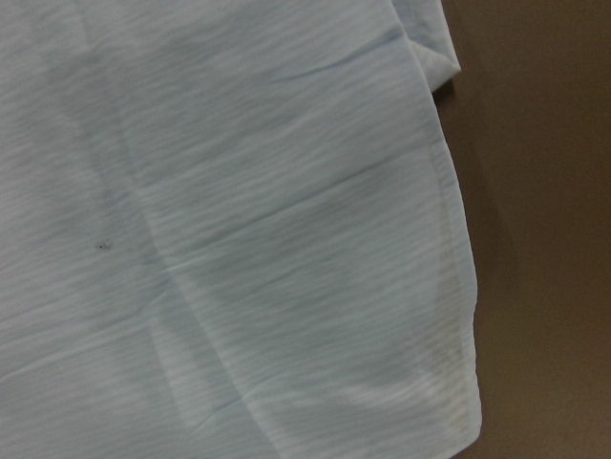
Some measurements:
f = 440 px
### Along the viewing direction, how far away is pixel column 115, row 84? Give it in mm. Digits only.
226

### For pixel column 523, row 293 and pixel column 2, row 279, which is farther from the camera?
pixel column 2, row 279

### Determine the distance from pixel column 521, row 290 to pixel column 300, row 188. Give it in mm. Digits only.
118

